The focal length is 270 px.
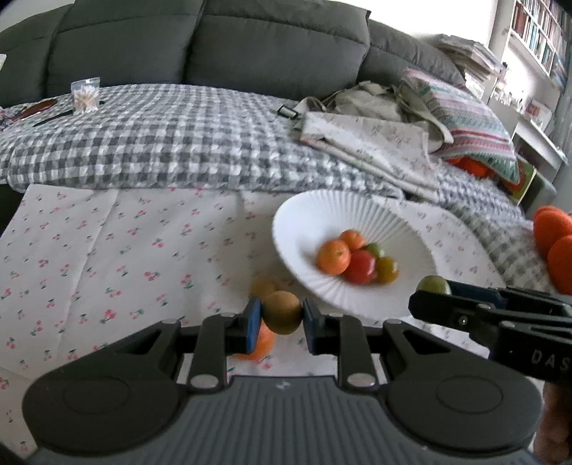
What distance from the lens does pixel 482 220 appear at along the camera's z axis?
411mm

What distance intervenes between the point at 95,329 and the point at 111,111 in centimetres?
44.9

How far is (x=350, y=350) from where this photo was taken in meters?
0.077

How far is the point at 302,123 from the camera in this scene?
1.724ft

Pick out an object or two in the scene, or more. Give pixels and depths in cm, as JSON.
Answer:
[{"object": "grey checked blanket", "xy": [161, 140], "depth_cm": 36.6}, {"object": "small brownish-yellow fruit", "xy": [282, 311], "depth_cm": 13.4}, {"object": "small brown fruit", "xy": [264, 286], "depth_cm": 25.5}, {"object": "red tomato", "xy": [361, 267], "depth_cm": 28.9}, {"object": "white ribbed plate", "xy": [322, 211], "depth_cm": 35.7}, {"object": "striped cushion", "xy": [465, 118], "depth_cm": 54.8}]

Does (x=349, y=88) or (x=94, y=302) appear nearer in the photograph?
(x=94, y=302)

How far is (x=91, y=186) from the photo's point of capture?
1.079ft

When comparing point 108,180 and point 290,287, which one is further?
point 108,180

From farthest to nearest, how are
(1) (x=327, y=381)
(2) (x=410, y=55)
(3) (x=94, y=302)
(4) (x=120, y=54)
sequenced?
(2) (x=410, y=55) → (4) (x=120, y=54) → (3) (x=94, y=302) → (1) (x=327, y=381)

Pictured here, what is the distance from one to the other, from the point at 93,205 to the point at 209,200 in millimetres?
178

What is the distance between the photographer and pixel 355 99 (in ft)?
2.148

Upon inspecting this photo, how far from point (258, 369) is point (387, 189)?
1.204 ft

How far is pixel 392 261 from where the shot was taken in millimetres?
292

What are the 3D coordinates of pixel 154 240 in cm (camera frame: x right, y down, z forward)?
(-15.2, 0.1, 29.2)

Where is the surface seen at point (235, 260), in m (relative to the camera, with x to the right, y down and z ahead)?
(-0.053, 0.023, 0.295)

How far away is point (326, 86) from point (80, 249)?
80.8cm

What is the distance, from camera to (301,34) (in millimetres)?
677

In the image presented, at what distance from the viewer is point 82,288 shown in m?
0.222
